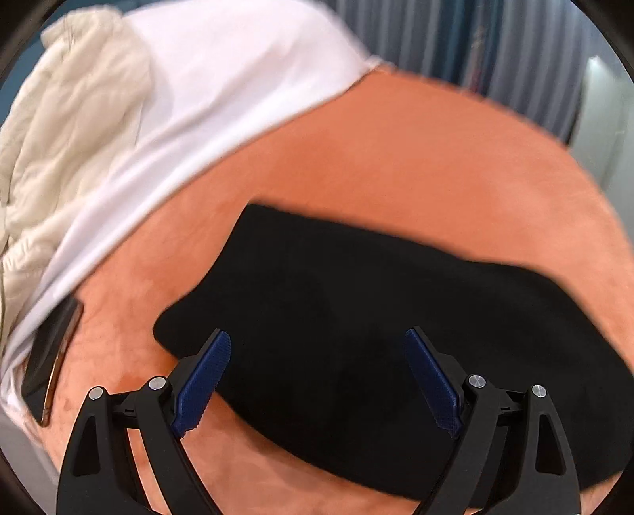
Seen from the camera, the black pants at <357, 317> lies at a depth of 16.0cm.
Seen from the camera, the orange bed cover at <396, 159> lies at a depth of 34.2cm.
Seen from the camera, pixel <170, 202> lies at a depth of 28.1cm.
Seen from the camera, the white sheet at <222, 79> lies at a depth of 31.7cm.
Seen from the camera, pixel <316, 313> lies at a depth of 16.3cm.
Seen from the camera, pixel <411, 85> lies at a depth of 83.4cm.
